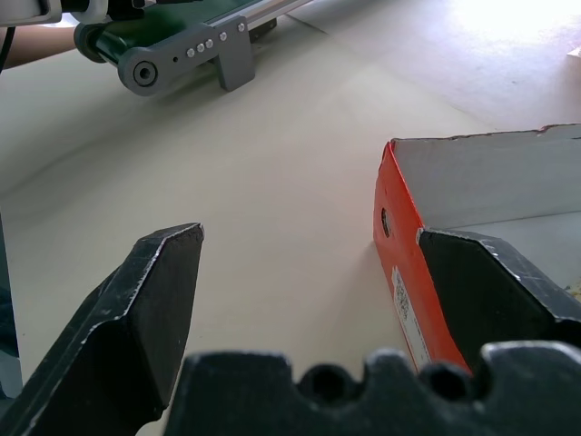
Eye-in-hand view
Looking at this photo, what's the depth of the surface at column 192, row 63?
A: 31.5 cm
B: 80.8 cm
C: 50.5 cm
A
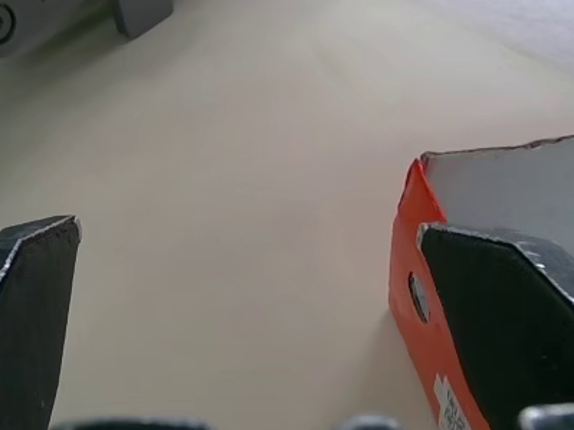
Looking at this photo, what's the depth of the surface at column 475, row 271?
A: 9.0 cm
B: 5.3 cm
A
